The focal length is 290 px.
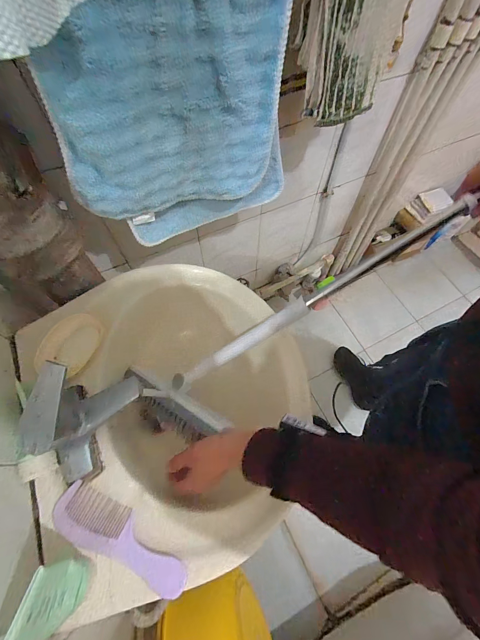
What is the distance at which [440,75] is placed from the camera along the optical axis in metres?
0.602

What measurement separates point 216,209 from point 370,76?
0.350 metres

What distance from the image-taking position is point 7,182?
0.322 meters

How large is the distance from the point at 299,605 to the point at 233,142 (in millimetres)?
1274

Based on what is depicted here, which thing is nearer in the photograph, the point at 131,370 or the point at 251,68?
the point at 251,68

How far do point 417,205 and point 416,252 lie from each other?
0.302 meters

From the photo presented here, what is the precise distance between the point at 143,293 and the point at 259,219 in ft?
1.467

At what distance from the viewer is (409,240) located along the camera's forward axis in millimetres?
388

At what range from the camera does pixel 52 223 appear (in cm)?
42.3

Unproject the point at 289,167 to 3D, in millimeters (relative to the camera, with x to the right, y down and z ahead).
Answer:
(129, -400, 706)

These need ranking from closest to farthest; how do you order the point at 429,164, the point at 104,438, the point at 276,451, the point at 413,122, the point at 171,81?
the point at 171,81, the point at 276,451, the point at 104,438, the point at 413,122, the point at 429,164

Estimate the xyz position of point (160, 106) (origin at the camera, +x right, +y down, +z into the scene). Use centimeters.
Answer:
(-10.1, -27.7, 34.5)

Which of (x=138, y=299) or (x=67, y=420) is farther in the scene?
(x=138, y=299)

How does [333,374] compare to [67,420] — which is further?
[333,374]

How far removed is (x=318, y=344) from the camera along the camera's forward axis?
1320 mm

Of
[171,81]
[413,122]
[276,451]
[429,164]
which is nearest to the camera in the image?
[171,81]

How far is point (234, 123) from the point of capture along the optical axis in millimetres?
407

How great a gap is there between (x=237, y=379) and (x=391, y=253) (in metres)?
0.348

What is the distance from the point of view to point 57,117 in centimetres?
30.8

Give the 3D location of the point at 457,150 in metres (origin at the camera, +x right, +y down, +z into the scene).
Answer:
(0.785, -0.617, 0.960)

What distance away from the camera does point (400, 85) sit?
2.005 feet

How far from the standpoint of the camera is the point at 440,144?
918mm

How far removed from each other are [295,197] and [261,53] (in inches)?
20.02
